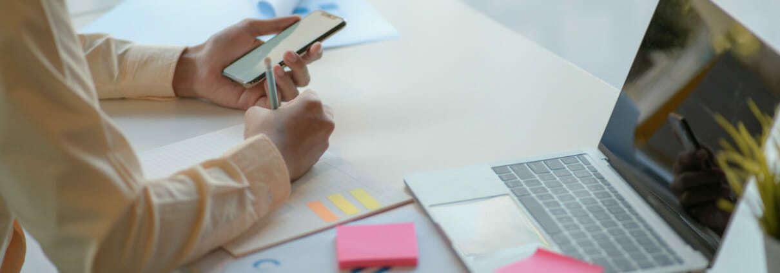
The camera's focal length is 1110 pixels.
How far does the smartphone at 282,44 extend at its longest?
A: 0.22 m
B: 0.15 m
B
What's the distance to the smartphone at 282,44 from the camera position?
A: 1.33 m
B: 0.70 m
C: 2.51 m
A
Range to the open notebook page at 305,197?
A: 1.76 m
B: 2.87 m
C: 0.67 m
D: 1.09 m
D
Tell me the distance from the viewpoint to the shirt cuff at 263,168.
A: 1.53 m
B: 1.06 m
B
